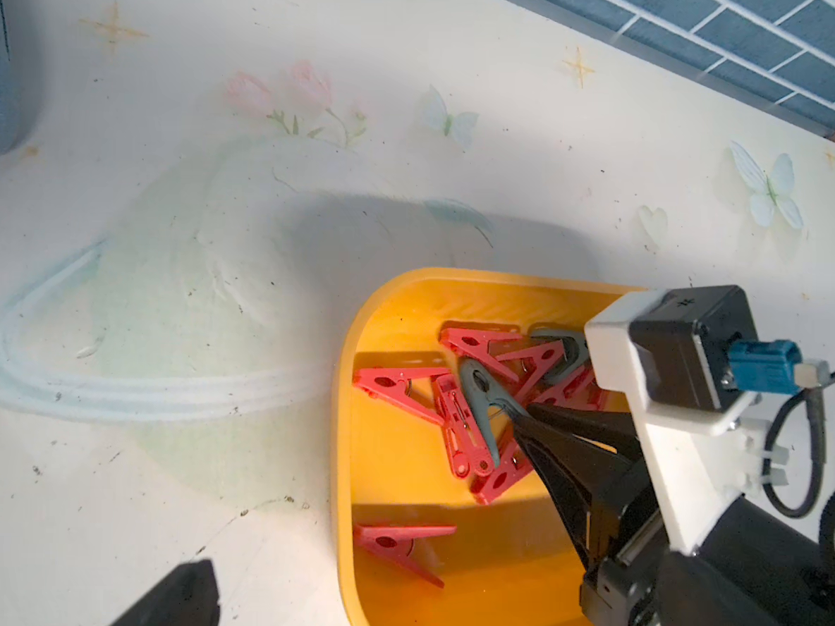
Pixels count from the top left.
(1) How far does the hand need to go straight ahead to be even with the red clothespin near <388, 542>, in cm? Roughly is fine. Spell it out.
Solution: Ten centimetres.
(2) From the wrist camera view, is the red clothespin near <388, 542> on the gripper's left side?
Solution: Yes.
